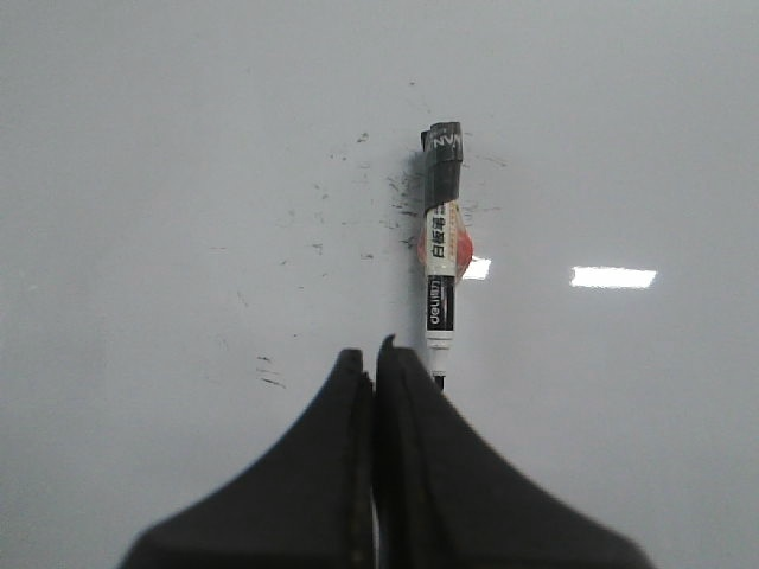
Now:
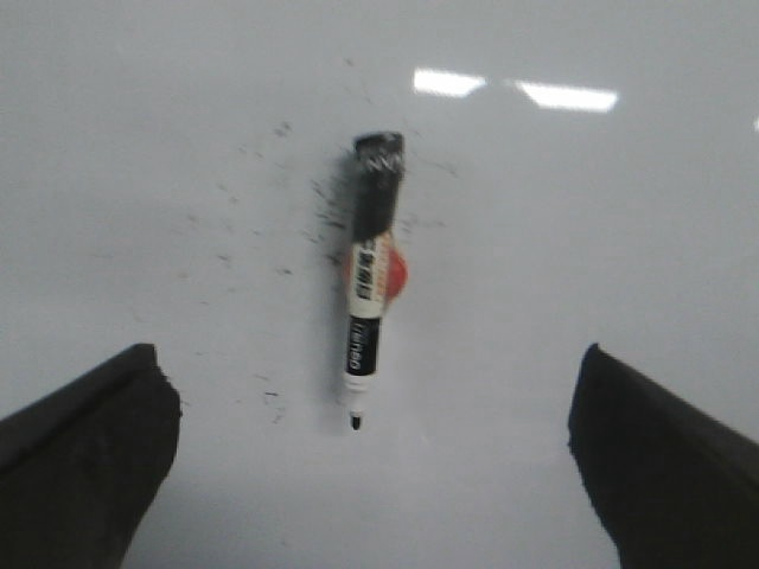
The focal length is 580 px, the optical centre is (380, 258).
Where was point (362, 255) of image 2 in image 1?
[434, 220]
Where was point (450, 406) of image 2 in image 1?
[526, 382]
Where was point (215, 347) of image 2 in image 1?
[308, 329]
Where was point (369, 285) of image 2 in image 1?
[442, 244]
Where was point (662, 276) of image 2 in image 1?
[706, 241]
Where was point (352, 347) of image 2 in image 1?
[431, 304]
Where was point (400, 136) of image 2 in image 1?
[458, 124]
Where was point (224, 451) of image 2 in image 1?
hidden
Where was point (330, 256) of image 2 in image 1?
[405, 241]
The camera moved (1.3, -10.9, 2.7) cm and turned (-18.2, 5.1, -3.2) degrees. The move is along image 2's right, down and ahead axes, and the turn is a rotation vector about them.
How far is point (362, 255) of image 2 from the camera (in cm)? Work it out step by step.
Same point in image 1: (434, 220)
Lens distortion: small
Without the rotation = (434, 220) rotated by (18.2, -5.1, 3.2) degrees = (391, 27)
Parallax in y = 27 - 255 = -228 px
Pixels from centre = 27 - 258 = -231 px
Depth = (focal length * move down - pixels from centre * move ahead) / parallax = (580 * (-10.9) - (-231) * 2.7) / (-228) = (-6322 - (-623.7)) / (-228) = -5698.3 / (-228) = 25.0 cm
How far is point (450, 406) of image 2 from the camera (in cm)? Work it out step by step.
Same point in image 1: (526, 382)
Lens distortion: small
Without the rotation = (526, 382) rotated by (18.2, -5.1, 3.2) degrees = (468, 201)
Parallax in y = 201 - 406 = -205 px
Pixels from centre = 201 - 258 = -57 px
Depth = (focal length * move down - pixels from centre * move ahead) / parallax = (580 * (-10.9) - (-57) * 2.7) / (-205) = (-6322 - (-153.9)) / (-205) = -6168.1 / (-205) = 30.1 cm
